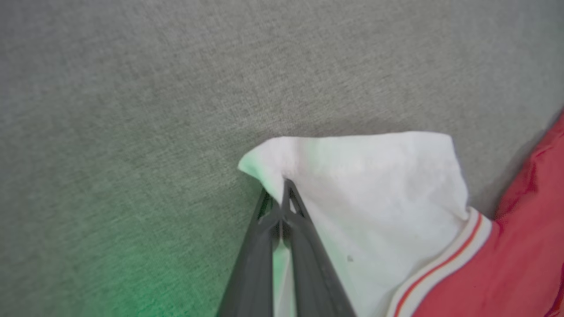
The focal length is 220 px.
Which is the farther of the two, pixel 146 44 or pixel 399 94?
pixel 399 94

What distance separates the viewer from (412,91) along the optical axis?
142 millimetres

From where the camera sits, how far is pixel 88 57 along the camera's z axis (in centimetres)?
9.8

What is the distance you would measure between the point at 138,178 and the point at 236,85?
6.6cm

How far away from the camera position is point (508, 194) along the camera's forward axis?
0.162 m

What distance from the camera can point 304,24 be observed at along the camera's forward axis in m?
0.126

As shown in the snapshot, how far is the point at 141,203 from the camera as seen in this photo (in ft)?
0.326

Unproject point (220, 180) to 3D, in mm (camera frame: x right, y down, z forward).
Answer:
(-30, 15, 108)

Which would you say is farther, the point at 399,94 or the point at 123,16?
the point at 399,94

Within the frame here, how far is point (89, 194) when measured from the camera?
0.095 m

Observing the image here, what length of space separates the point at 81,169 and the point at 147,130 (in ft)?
0.107

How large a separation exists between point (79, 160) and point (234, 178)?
2.71 inches

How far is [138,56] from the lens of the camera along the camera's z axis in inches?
4.05

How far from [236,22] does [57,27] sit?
0.274ft

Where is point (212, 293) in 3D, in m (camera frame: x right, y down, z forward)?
(-0.034, 0.070, 0.105)

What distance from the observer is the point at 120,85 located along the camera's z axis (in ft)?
0.329

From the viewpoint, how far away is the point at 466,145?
0.500 ft

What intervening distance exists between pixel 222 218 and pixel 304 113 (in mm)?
70

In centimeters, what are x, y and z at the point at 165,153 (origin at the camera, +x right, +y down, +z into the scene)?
(-5.5, 0.1, 10.3)

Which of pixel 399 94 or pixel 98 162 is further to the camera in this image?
pixel 399 94

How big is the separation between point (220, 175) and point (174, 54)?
2.53 inches
